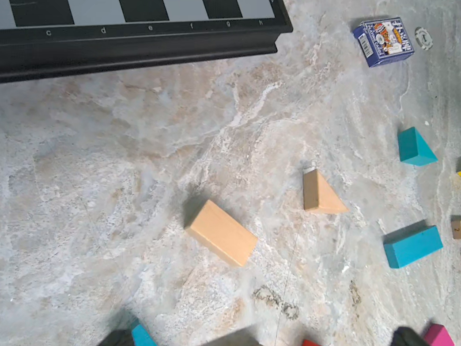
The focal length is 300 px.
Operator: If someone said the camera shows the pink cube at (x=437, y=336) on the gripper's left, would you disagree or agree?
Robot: disagree
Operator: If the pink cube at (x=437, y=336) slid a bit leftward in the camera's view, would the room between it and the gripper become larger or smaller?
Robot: smaller
